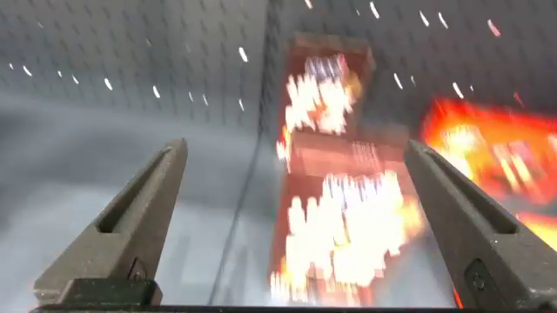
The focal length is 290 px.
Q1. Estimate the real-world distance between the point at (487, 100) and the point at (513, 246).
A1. 379 millimeters

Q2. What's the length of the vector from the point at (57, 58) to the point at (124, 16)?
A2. 132 millimeters

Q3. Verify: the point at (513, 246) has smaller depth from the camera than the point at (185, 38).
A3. yes

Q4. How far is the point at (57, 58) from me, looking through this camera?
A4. 405 millimeters

